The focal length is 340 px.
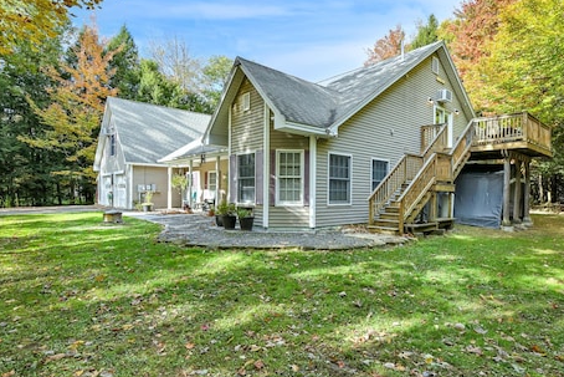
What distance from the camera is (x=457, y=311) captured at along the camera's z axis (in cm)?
423

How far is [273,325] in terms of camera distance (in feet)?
13.0

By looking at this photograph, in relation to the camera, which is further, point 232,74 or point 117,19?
point 117,19

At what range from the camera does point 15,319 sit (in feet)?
14.5

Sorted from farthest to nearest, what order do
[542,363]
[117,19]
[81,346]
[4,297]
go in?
[117,19]
[4,297]
[81,346]
[542,363]

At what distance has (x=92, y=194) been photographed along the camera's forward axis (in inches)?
1268

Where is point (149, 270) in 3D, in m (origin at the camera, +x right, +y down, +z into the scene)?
(-2.33, 1.48, 6.31)

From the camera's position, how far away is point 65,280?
19.4 feet

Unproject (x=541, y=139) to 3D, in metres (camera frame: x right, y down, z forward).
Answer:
(9.86, -1.84, 12.08)

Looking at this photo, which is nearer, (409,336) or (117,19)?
(409,336)

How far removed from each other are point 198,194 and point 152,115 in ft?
30.7

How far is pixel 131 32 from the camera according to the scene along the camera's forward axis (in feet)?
118

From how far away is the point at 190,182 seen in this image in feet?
60.9

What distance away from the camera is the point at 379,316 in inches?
162

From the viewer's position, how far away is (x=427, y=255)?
283 inches

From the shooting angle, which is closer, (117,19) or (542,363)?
(542,363)

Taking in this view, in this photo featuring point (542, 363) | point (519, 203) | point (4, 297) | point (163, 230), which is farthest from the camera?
point (519, 203)

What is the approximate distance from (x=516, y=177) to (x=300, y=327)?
41.2 ft

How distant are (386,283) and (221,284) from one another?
265cm

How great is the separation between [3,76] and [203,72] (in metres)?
16.3

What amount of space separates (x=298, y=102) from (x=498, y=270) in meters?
7.34

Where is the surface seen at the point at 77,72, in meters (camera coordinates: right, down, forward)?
(-15.83, -9.01, 28.85)

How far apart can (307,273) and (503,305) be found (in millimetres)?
3054
